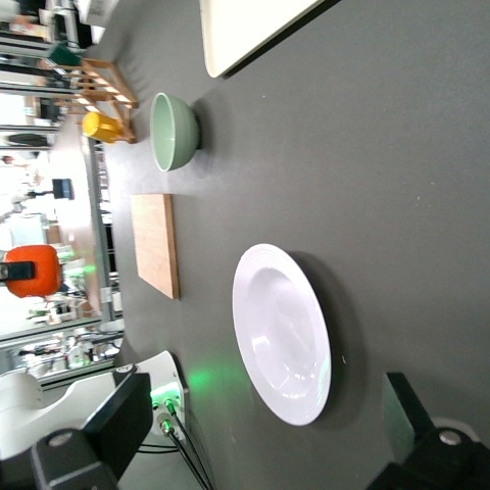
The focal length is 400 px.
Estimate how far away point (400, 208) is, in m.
0.341
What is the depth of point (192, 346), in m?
0.865
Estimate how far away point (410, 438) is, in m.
0.114
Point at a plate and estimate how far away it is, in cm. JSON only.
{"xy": [282, 331], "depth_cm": 51.1}
